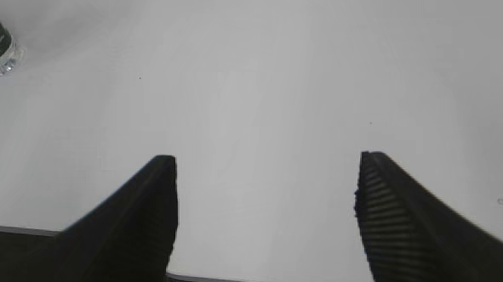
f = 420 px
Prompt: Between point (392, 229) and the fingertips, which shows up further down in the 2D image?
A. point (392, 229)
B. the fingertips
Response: A. point (392, 229)

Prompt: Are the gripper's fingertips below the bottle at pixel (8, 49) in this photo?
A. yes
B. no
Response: A. yes

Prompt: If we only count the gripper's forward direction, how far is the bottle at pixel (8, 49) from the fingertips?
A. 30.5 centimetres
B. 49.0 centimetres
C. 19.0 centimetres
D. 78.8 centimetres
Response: A. 30.5 centimetres

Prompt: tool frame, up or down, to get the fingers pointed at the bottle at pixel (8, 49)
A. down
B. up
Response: A. down

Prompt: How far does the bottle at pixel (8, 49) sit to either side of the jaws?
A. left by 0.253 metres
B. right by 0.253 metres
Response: A. left by 0.253 metres

